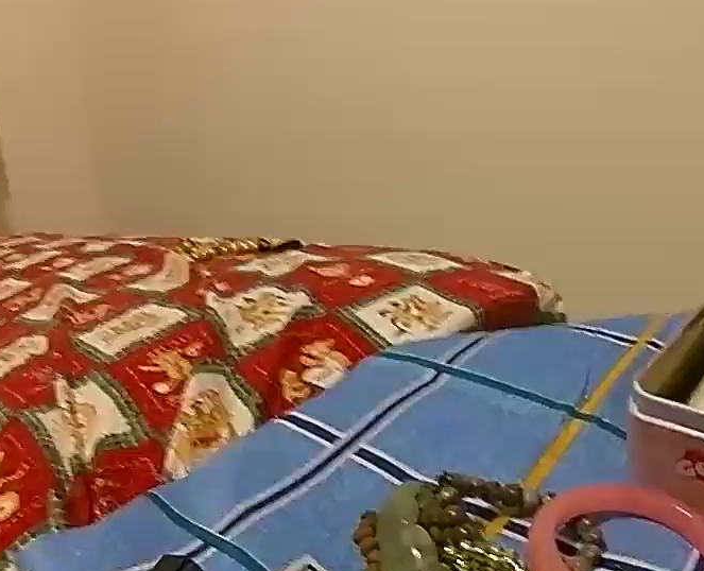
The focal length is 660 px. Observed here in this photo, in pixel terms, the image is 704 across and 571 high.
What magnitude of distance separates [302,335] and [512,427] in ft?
0.61

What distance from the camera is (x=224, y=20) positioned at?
1734 millimetres

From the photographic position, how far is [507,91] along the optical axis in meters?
1.36

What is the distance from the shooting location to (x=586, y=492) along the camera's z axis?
0.738 feet

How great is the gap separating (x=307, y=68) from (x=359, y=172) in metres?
0.31

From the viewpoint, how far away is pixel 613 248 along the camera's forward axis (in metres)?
1.35

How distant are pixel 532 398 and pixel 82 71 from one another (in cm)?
231.0

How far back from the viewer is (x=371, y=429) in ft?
0.97

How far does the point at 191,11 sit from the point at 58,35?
0.61 metres

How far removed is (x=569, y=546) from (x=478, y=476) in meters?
0.05

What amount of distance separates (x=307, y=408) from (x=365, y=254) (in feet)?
1.12

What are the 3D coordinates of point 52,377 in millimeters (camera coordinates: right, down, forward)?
(-206, 55, 410)

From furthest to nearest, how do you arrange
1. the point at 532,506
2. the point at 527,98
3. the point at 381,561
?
the point at 527,98
the point at 532,506
the point at 381,561

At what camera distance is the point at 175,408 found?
369 mm

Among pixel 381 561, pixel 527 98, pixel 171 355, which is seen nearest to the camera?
pixel 381 561

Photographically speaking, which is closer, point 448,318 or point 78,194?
point 448,318

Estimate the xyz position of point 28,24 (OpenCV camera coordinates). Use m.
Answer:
(-1.145, -0.933, 1.956)

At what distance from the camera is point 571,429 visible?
0.924 ft

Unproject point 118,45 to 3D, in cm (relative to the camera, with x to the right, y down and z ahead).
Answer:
(-80.0, -82.2, 200.7)

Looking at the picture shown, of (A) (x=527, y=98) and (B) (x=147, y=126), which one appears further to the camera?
(B) (x=147, y=126)

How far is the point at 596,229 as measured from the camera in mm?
1358

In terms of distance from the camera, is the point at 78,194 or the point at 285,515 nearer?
the point at 285,515

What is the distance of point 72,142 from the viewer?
2188mm
